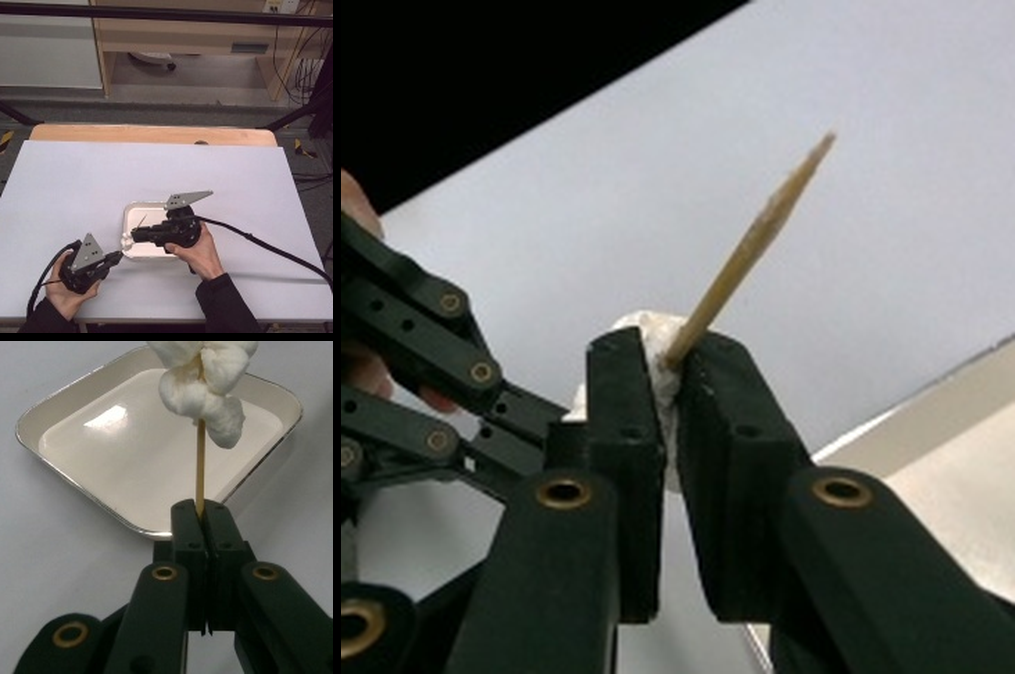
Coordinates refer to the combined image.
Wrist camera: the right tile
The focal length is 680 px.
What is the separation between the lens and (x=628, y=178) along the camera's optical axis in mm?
374

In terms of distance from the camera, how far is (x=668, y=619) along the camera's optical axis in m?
0.20

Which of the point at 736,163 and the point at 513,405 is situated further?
the point at 736,163

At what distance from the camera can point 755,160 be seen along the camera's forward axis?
0.34m

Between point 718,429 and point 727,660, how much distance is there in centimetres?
12.5

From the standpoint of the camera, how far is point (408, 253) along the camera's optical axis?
0.41 m

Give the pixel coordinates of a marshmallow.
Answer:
[659, 349]

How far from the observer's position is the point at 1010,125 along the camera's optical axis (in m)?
0.29

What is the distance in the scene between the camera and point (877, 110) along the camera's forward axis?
334 mm

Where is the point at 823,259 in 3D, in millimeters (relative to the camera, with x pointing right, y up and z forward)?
(57, 31, 278)

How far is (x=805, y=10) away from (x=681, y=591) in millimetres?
371

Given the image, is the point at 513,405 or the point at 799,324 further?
the point at 799,324

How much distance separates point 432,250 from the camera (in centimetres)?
39.9

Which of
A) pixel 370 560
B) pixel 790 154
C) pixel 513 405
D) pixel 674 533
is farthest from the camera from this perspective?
pixel 790 154

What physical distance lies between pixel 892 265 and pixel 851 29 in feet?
0.66

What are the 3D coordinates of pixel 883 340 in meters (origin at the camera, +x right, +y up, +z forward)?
(0.070, -0.001, 0.242)

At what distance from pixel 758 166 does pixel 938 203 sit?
9.2cm

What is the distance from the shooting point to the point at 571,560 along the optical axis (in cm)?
6.2
